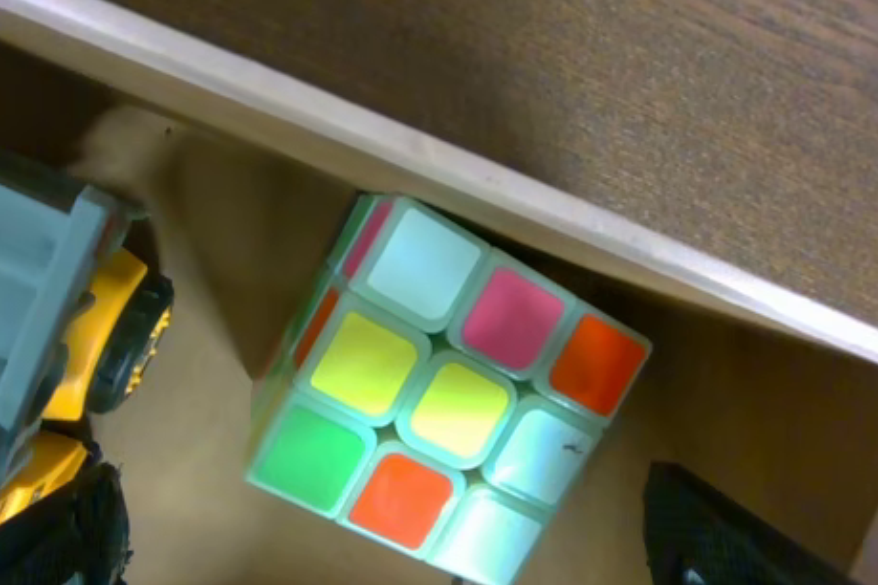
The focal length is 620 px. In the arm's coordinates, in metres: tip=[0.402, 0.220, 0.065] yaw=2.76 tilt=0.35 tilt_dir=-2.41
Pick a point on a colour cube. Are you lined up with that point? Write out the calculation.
Colour cube: pixel (452, 373)
Spot straight below the gripper: (351, 455)
Gap right in the picture ≈ 0.018 m
Gap up in the picture ≈ 0.015 m
Picture right, in the arm's axes = (cos(yaw), sin(yaw)) = (cos(2.76), sin(2.76)) = (-0.928, 0.372)
Picture up, in the arm's axes = (-sin(yaw), cos(yaw)) = (-0.372, -0.928)
Move = gap right * picture right + gap up * picture up = 0.018 * (-0.928, 0.372) + 0.015 * (-0.372, -0.928) = (-0.022, -0.007) m
Goal = tip + move = (0.402, 0.220) + (-0.022, -0.007) = (0.380, 0.213) m
Length of the move = sqrt((-0.022)^2 + (-0.007)^2) = 0.023 m
Lined up (within 0.02 m)? 0.023 >= 0.02, so no
